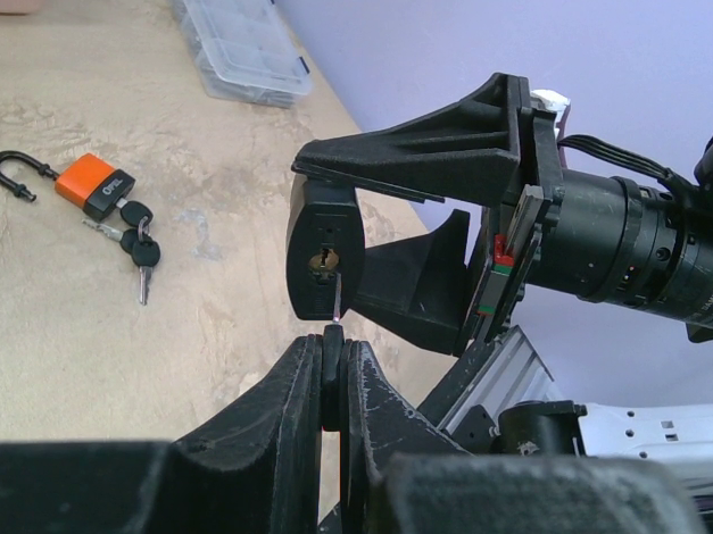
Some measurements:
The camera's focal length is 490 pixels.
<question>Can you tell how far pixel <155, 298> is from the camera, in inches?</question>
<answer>It's about 15.4 inches away.</answer>
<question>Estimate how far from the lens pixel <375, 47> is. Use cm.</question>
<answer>Maybe 72.4 centimeters.</answer>
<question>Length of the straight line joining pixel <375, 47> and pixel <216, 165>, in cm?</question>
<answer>Straight line: 35.7 centimeters.</answer>
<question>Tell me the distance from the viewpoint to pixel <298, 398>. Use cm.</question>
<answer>Looks like 9.4 centimeters.</answer>
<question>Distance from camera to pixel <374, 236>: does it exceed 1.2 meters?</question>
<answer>no</answer>
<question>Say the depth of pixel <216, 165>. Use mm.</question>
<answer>Roughly 504 millimeters.</answer>
